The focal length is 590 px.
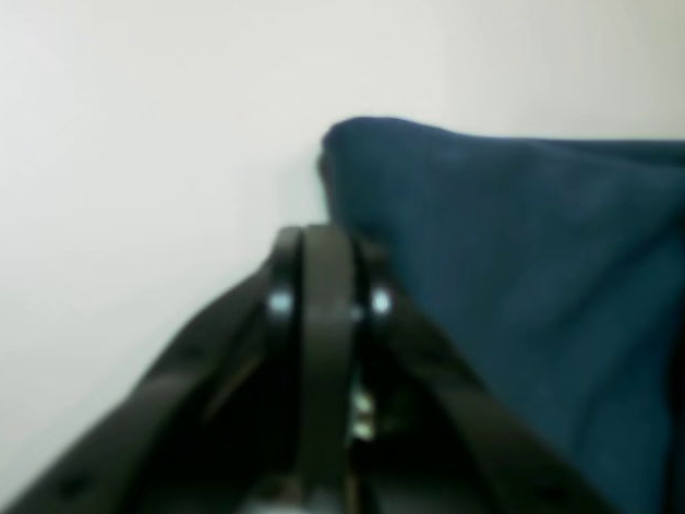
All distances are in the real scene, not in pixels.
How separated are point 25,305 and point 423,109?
0.11m

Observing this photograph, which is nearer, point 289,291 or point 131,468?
point 131,468

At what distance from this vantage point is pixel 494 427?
7.1cm

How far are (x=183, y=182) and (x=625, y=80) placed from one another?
14.2cm

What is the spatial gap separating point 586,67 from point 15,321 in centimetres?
17.0

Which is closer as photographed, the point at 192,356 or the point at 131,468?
the point at 131,468

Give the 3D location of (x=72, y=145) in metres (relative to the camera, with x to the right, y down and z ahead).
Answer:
(-0.056, -0.023, 0.123)

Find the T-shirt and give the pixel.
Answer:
(530, 263)

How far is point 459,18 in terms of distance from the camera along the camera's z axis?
0.558 ft

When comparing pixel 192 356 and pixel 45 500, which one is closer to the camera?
pixel 45 500

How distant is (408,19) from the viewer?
0.535ft

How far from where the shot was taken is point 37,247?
0.12 meters

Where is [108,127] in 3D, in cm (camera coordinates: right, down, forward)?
(-5.0, -2.7, 12.6)

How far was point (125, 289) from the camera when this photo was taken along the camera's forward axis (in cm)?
12.1

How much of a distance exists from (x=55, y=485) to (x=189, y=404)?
0.064 ft

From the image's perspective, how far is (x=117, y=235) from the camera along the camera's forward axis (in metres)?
0.12

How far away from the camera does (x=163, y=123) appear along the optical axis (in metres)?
0.13

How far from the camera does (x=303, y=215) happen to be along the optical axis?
0.14 meters
